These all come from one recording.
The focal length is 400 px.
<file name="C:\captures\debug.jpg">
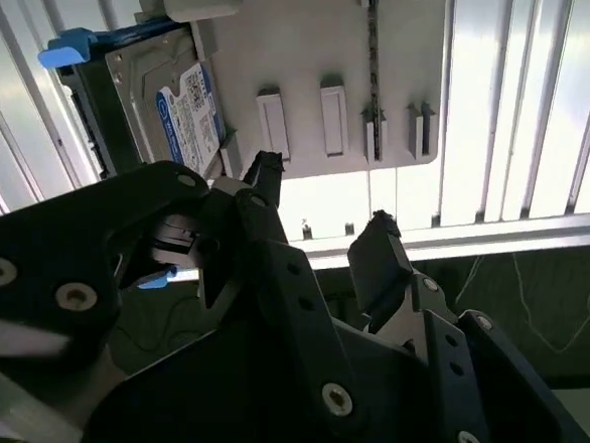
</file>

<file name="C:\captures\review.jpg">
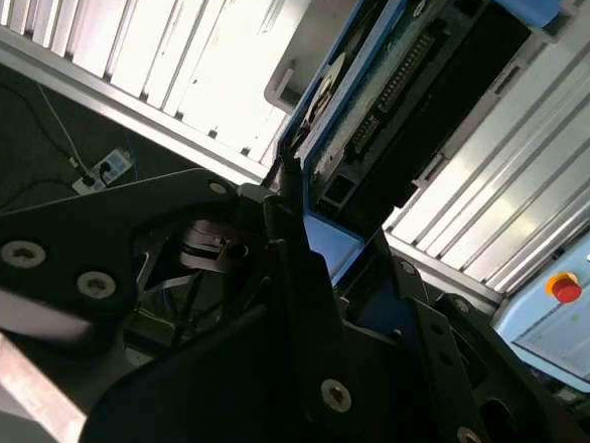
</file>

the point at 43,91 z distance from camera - 47.8 in
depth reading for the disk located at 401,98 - 4.2 in
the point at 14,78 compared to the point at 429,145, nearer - The point at 429,145
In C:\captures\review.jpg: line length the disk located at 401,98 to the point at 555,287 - 19.0 in
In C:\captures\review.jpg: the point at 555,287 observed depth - 18.7 in
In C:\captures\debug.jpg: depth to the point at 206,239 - 4.3 in
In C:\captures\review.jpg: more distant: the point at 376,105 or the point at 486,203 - The point at 486,203
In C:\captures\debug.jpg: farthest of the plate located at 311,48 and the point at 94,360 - The plate located at 311,48
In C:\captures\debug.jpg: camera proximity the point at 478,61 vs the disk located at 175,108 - The disk located at 175,108
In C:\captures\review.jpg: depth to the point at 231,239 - 4.2 in
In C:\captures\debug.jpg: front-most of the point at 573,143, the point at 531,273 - The point at 573,143
